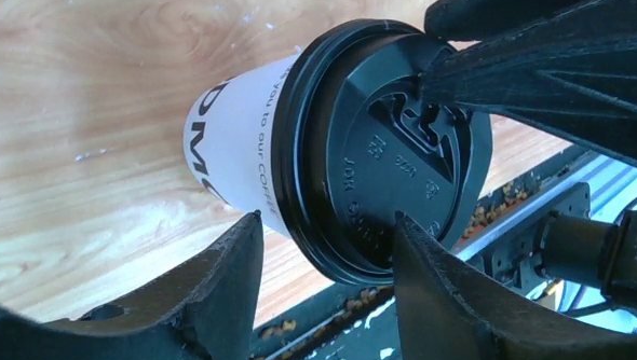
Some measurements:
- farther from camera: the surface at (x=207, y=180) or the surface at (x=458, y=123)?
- the surface at (x=207, y=180)
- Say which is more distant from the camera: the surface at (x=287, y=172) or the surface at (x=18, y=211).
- the surface at (x=18, y=211)
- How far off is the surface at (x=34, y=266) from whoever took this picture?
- 19.5 centimeters
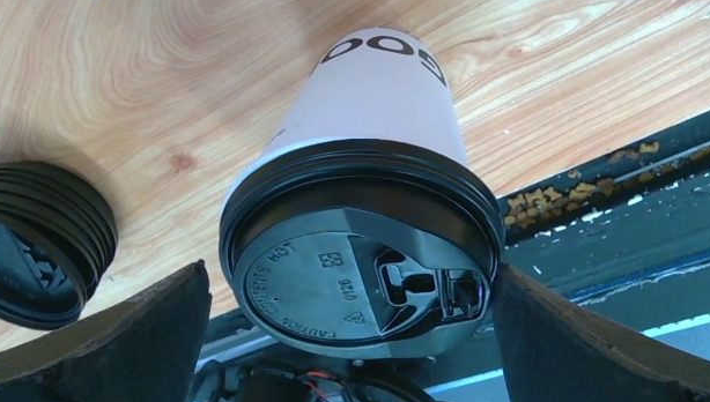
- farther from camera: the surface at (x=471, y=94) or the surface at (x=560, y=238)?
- the surface at (x=560, y=238)
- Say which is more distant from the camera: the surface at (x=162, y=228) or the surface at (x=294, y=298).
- the surface at (x=162, y=228)
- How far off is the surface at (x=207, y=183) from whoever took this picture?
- 29.5 centimeters
